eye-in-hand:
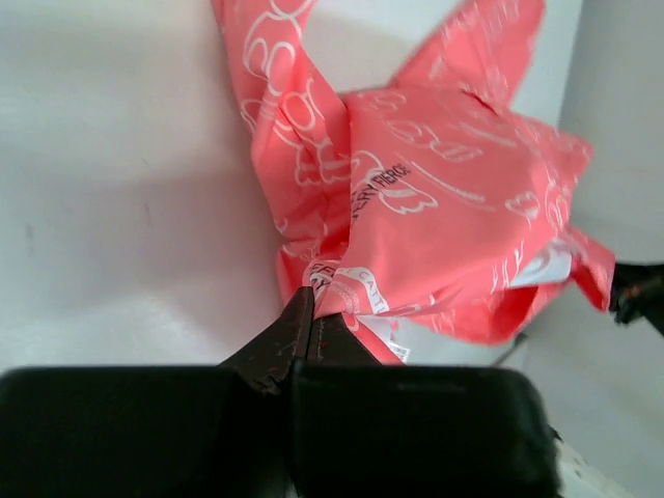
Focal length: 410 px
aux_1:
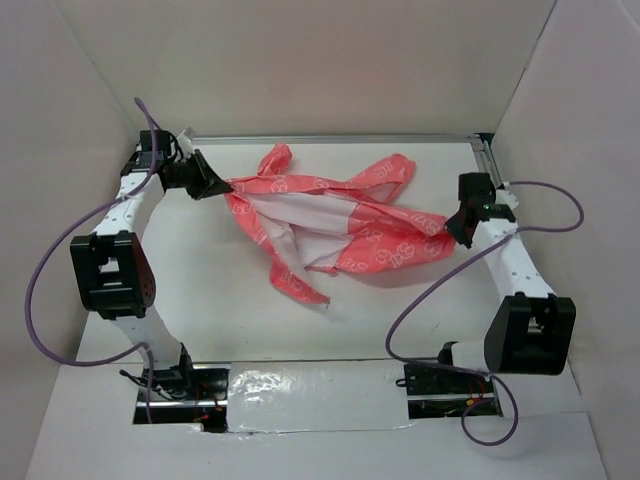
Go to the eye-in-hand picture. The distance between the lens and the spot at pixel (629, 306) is 51.9 centimetres.
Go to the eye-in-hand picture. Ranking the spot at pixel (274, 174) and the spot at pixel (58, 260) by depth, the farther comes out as the spot at pixel (274, 174).
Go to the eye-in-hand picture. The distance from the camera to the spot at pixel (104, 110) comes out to 23.0 centimetres.
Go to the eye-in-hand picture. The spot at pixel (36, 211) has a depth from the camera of 22.0 centimetres.
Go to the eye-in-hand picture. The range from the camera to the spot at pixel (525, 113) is 62.0 centimetres.
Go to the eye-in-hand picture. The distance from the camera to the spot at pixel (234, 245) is 31.4 centimetres.
